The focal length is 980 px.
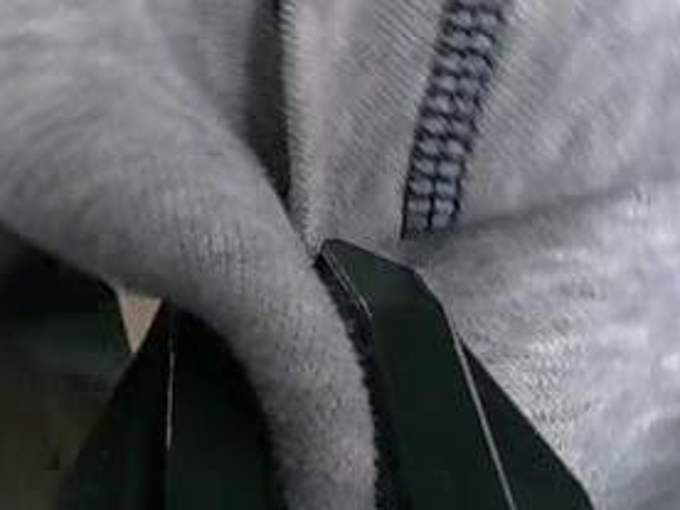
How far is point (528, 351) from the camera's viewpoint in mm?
94

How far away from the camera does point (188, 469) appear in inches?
2.50

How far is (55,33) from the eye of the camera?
0.072 meters

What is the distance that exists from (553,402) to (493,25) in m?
0.035

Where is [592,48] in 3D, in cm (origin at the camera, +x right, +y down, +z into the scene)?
(2.2, -1.8, 8.8)

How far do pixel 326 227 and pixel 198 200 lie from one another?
0.90 inches

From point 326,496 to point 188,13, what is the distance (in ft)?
0.160

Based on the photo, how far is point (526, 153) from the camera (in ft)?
0.302

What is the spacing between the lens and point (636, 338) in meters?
0.097

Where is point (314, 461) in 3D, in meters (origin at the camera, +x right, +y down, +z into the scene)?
(-0.002, 0.014, 0.067)

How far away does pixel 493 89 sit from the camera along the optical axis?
0.089 m

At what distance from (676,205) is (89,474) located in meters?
0.060

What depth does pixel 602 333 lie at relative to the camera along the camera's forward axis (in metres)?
0.096

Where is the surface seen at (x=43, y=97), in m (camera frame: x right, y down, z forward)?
(-0.021, -0.011, 0.067)

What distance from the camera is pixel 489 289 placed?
0.312ft

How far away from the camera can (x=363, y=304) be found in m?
0.075

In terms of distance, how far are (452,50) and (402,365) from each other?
0.031 metres

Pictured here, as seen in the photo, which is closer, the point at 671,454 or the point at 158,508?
the point at 158,508
